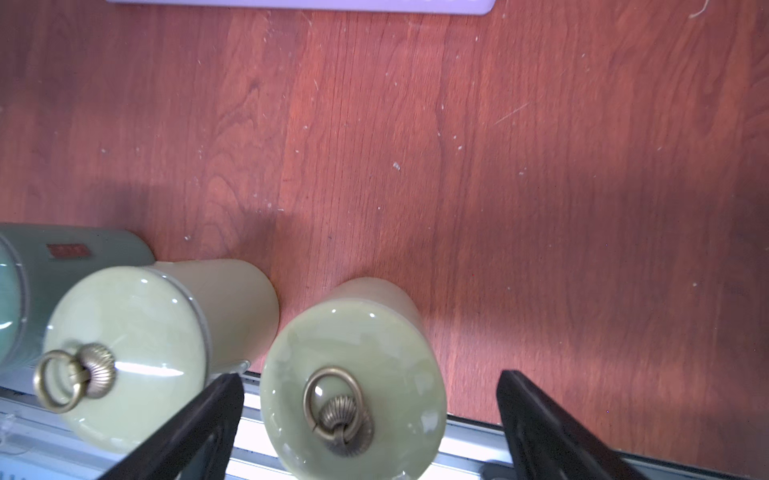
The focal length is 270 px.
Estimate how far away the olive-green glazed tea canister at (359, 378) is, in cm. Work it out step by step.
Real size ≈ 7.2 cm
Opposite edges: (262, 378), (442, 378)
Size in the image = 442 − 262 = 180 px
Depth = focal length × real size / size in the image = 270 × 7.2 / 180 = 10.8 cm
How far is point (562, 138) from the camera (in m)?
0.185
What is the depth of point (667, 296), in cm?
17.6
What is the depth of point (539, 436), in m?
0.081
